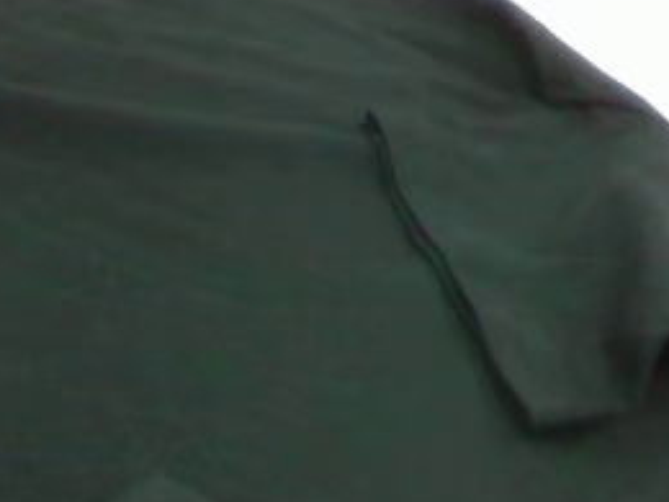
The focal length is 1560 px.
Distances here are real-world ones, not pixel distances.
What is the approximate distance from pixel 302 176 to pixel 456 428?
0.407ft

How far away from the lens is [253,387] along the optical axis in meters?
0.402

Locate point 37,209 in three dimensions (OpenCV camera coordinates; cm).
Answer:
(-8.6, -1.2, 45.2)

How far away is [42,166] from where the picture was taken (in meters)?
0.472

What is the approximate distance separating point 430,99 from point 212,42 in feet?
0.272

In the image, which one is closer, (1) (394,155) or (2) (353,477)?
(2) (353,477)

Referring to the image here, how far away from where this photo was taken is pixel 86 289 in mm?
423

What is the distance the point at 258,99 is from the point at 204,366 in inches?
6.29

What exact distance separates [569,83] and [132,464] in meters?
0.259

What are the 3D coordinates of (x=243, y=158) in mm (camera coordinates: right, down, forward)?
(-29, -29, 501)

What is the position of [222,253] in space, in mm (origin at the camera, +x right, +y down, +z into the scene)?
(-32, 1, 451)

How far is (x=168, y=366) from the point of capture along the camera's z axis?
0.402 m

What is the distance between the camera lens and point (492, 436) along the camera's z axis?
401mm

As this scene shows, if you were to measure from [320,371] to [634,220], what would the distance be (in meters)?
0.130

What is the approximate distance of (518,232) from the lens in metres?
0.490

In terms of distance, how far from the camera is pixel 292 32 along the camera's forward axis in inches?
23.56

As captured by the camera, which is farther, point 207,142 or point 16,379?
point 207,142

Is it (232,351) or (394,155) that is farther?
(394,155)

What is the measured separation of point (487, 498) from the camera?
381 mm

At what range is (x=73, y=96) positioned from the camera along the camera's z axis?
1.691ft

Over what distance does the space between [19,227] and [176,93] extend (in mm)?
108
